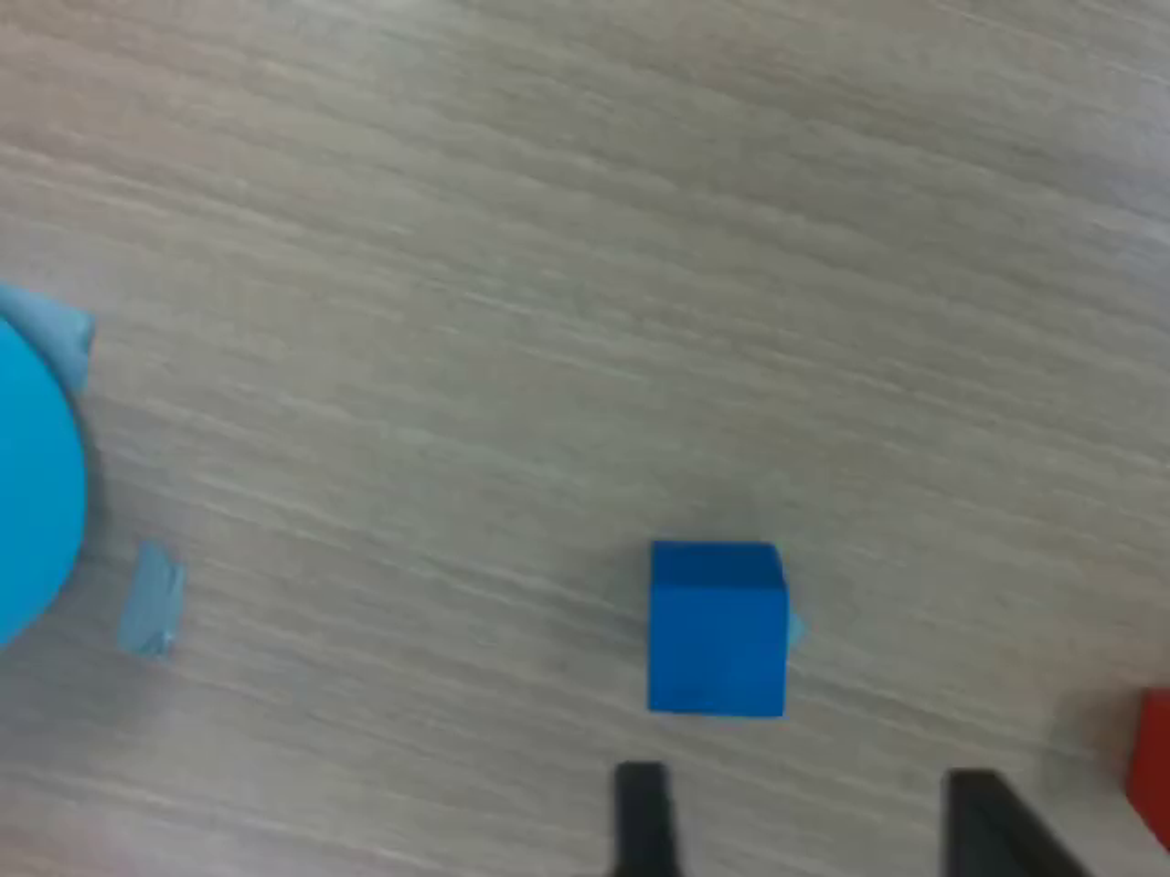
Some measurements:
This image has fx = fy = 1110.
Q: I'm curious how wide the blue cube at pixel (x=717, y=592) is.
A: 2.5 cm
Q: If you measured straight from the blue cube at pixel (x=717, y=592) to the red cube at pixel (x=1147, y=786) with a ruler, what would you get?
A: 10.0 cm
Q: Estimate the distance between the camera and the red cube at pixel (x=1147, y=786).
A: 22.6 cm
